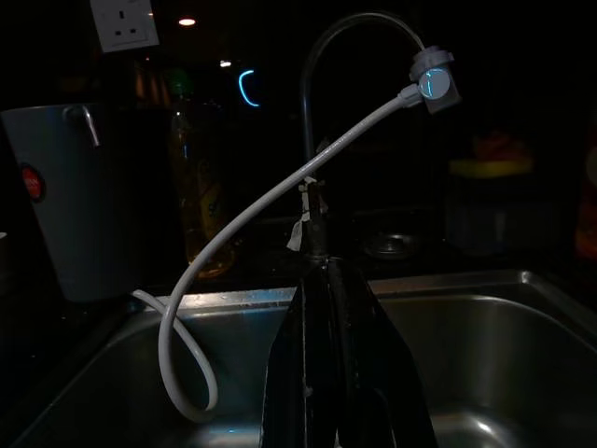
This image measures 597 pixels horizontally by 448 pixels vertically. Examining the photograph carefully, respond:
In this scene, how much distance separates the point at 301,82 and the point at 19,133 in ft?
1.059

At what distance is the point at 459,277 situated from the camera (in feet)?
1.531

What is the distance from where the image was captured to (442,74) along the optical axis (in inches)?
13.46

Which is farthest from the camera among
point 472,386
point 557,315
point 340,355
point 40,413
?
point 472,386

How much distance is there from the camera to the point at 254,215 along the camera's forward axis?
391mm

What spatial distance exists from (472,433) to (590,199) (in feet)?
1.008

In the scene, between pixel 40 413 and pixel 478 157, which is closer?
pixel 40 413

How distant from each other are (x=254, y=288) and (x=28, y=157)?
0.982 feet

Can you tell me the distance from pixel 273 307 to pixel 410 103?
283 mm

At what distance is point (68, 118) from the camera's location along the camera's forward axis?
1.348 feet

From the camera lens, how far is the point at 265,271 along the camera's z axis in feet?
1.710

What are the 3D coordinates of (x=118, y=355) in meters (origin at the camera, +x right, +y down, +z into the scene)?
(-0.204, 0.157, 0.429)

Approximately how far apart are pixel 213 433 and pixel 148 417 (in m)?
0.090

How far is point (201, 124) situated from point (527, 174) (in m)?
0.407

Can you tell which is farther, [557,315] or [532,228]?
[532,228]

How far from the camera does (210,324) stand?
0.471 meters

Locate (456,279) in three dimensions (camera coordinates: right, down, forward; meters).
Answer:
(0.198, 0.077, 0.466)

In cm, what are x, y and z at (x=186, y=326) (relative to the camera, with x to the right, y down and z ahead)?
(-13.9, 13.6, 47.3)

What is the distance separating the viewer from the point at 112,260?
18.37 inches

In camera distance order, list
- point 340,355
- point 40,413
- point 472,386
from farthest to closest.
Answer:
point 472,386, point 40,413, point 340,355

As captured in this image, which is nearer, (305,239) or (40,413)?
(40,413)

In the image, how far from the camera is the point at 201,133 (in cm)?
48.0

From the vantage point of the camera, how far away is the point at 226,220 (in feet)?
1.727
